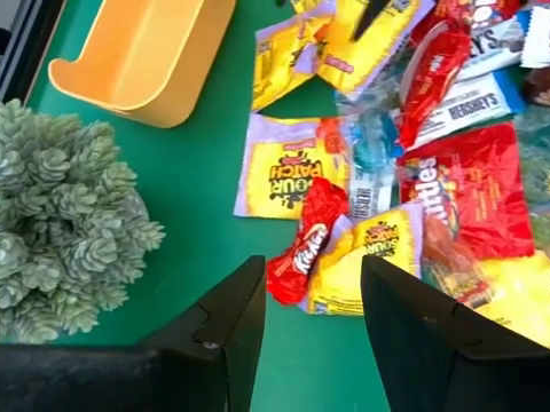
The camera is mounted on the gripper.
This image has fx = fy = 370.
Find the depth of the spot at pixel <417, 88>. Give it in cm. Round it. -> about 24 cm
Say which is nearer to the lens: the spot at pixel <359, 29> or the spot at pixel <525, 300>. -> the spot at pixel <525, 300>
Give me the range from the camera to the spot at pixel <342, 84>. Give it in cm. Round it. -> about 27 cm
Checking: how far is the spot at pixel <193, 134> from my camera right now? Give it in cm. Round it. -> about 30 cm
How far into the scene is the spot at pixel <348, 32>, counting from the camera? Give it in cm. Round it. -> about 26 cm
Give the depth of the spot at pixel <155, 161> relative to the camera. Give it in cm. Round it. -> about 30 cm
